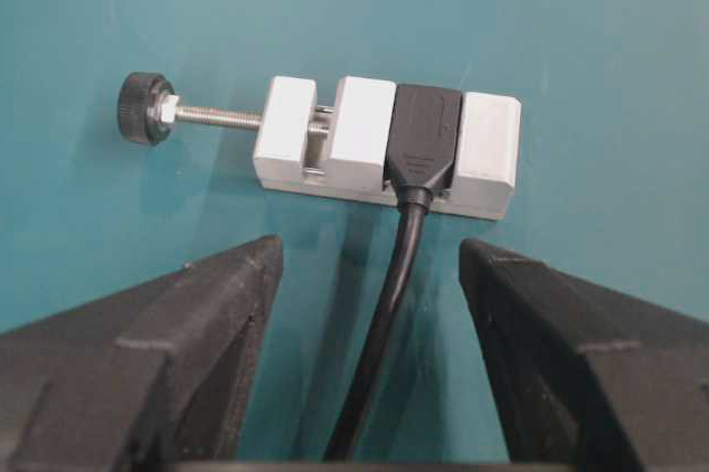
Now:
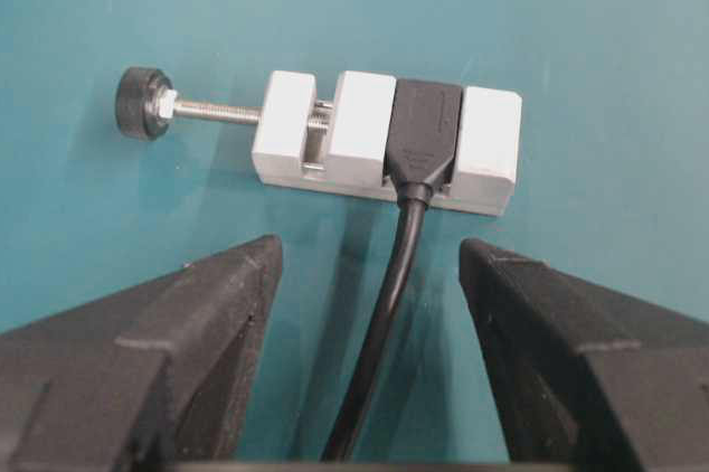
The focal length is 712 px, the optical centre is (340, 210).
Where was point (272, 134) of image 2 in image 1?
[272, 139]
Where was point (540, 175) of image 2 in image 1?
[539, 180]
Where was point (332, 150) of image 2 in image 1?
[333, 155]
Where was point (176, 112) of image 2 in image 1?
[177, 117]
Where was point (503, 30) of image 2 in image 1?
[502, 37]
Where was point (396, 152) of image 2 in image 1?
[396, 157]
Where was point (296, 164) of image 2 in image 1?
[297, 169]
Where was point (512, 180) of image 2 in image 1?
[512, 184]
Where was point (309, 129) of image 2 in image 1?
[309, 133]
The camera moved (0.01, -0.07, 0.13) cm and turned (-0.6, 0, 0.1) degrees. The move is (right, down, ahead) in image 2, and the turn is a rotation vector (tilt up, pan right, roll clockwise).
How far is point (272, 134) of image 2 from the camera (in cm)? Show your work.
In image 1: (272, 139)
Lens distortion: small
Corrected for the turn = (272, 139) rotated by (0.6, 0, -0.1) degrees = (272, 132)
Parallax in y = 132 - 134 = -2 px, too small to triangulate
Depth ≈ 17.7 cm
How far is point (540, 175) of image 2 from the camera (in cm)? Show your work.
In image 1: (539, 180)
Lens distortion: small
Corrected for the turn = (539, 180) rotated by (0.6, 0, -0.1) degrees = (539, 172)
Parallax in y = 172 - 175 = -3 px, too small to triangulate
Depth ≈ 19.3 cm
